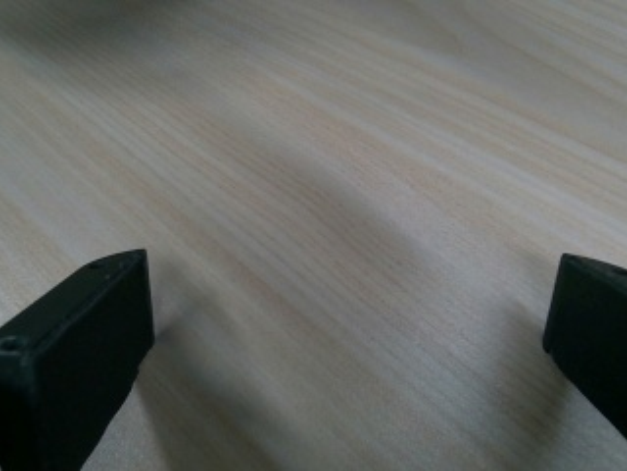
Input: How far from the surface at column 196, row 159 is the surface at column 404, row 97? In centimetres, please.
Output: 6.7 centimetres
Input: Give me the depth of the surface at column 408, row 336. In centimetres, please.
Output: 10.1 centimetres
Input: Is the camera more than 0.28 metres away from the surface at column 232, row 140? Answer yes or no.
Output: No
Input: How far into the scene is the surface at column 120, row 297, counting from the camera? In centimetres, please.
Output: 7.0 centimetres
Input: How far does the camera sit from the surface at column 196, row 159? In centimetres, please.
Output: 12.3 centimetres
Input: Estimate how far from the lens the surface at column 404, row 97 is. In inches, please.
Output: 5.3 inches
